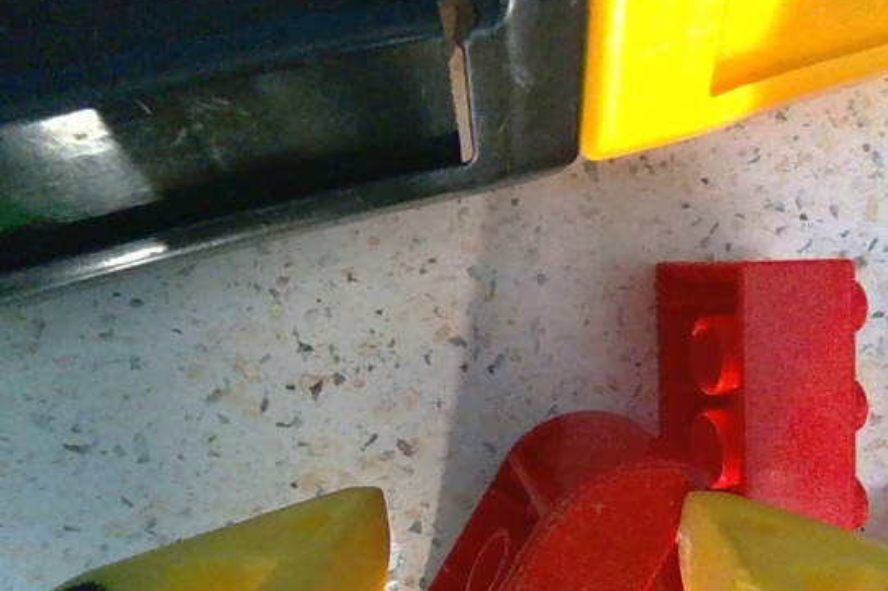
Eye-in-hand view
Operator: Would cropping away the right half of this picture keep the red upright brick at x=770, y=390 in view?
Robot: no
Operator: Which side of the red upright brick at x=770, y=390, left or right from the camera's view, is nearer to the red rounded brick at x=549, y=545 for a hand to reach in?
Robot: left
